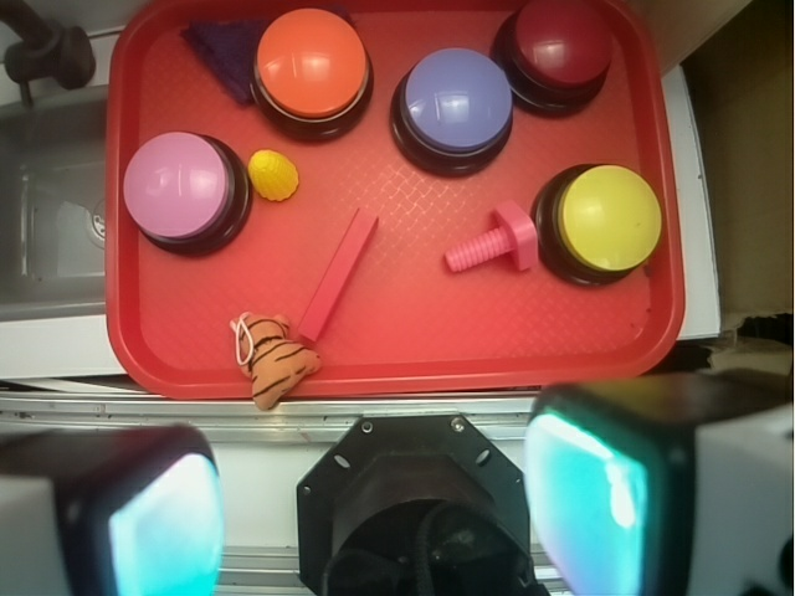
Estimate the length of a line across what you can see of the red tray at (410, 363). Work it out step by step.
Physical span ≈ 41.3 cm
Opposite edges: (107, 199), (675, 199)
Apparent span = 675 − 107 = 568 px
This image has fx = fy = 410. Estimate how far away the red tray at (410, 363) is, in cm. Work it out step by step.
Distance = focal length × physical span ÷ apparent span = 410 × 41.3 ÷ 568 = 29.8 cm
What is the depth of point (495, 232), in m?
0.27
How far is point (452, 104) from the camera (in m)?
0.27
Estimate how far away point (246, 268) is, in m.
0.29
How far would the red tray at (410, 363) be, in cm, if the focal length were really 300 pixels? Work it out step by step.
Distance = focal length × physical span ÷ apparent span = 300 × 41.3 ÷ 568 = 21.8 cm
